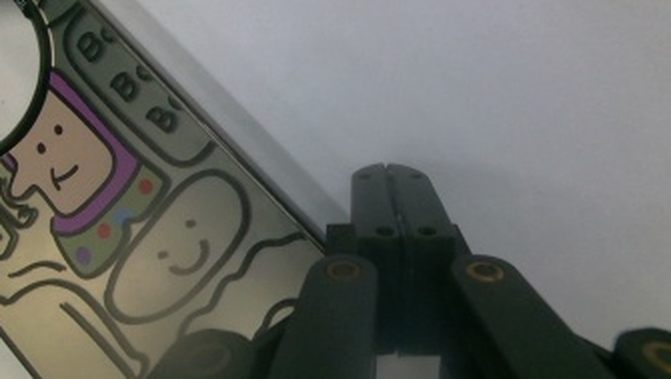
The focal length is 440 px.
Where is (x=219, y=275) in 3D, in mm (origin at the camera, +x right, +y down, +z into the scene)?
(-28, 20, 106)

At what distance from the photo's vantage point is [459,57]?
0.398ft

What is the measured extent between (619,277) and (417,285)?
0.07 meters

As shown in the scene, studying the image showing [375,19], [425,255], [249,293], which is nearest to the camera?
[425,255]

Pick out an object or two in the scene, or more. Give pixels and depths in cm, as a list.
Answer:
- decorated plate [75,235]: 11.3 cm

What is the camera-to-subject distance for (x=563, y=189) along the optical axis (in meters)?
0.12

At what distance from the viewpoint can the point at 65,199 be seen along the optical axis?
0.12 meters

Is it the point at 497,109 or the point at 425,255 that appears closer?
the point at 425,255

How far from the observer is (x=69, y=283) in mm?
114

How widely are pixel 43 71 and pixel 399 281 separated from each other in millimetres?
113

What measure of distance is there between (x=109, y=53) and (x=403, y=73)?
0.08 meters

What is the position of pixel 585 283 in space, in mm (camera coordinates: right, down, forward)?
(68, 25, 116)

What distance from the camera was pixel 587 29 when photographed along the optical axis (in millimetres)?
115

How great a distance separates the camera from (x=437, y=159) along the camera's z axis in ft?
0.41

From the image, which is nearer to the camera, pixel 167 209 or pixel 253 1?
pixel 167 209

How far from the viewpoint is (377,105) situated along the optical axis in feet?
0.41

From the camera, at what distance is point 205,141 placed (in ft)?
0.36

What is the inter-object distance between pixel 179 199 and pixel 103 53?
46 millimetres
